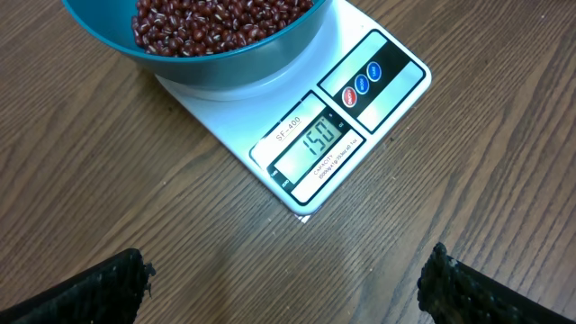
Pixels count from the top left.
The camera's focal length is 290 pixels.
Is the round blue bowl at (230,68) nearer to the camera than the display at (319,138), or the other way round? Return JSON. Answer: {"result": "round blue bowl"}
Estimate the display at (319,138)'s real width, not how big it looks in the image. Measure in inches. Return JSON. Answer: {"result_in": 0.8}
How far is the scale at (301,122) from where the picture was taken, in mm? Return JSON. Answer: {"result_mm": 214}
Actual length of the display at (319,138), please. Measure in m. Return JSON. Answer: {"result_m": 0.051}
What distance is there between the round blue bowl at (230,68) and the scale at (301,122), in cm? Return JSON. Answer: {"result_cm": 7.5}
